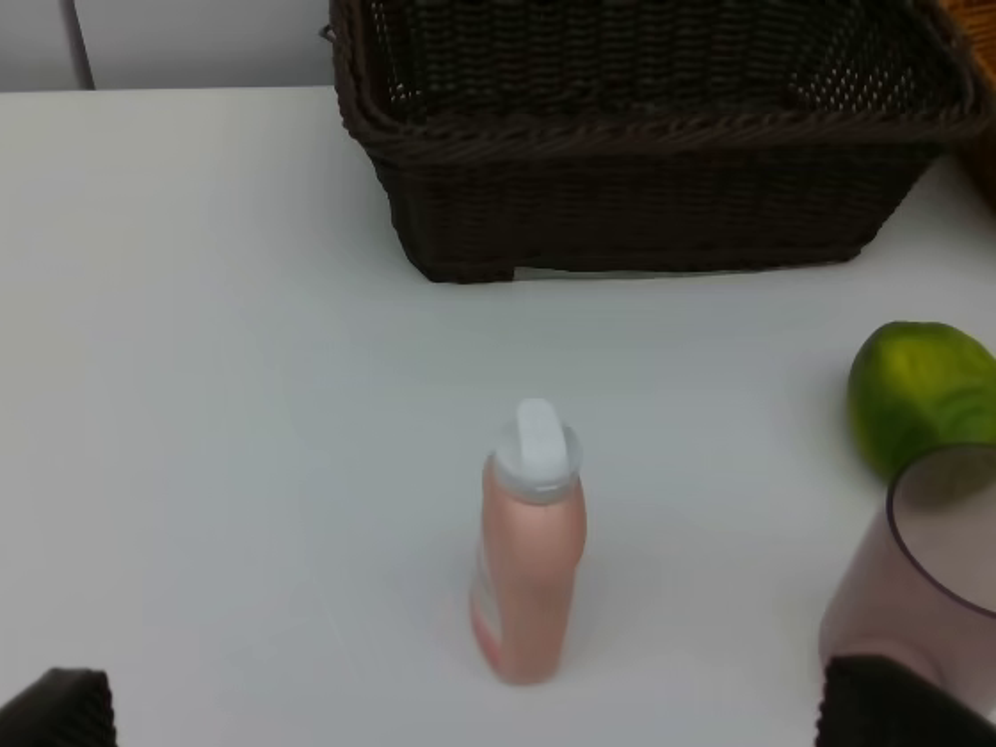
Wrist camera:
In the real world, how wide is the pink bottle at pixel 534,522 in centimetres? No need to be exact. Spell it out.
three centimetres

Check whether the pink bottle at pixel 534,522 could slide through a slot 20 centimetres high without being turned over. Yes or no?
yes

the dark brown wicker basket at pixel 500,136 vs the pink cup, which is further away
the dark brown wicker basket

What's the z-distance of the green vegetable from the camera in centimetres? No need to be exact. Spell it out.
forty-four centimetres

